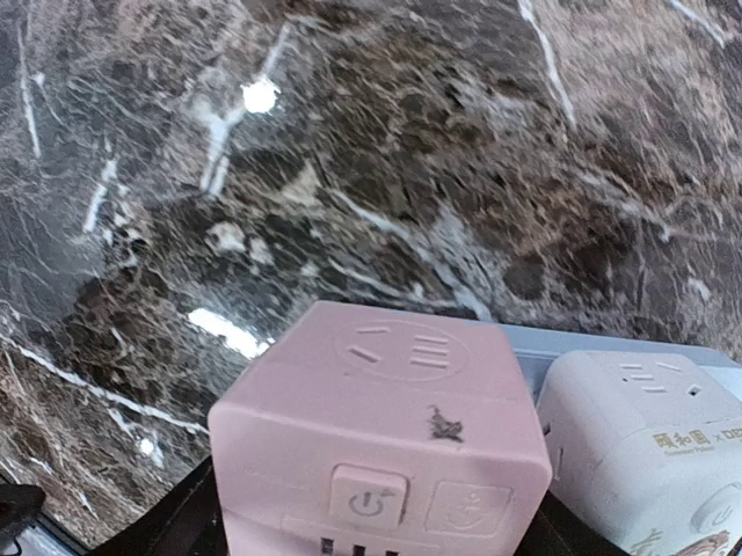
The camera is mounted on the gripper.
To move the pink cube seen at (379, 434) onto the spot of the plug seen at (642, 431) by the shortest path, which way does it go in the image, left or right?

right

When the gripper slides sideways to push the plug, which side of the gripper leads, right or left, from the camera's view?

right

